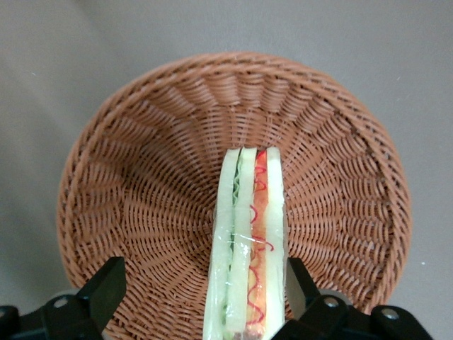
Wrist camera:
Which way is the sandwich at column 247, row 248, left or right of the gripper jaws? right
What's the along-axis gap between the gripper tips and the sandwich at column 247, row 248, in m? 0.024 m
